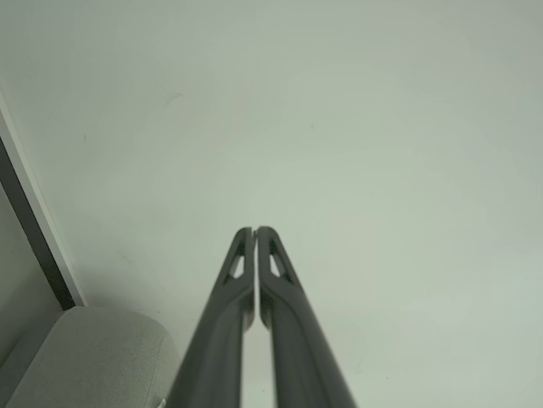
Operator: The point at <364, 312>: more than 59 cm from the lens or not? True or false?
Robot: True
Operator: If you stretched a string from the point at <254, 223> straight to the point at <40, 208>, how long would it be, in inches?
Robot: ~17.9 in
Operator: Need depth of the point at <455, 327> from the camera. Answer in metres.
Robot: ~0.905 m
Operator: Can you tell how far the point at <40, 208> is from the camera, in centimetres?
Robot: ~61.3 cm
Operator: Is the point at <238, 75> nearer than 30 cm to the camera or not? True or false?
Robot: False
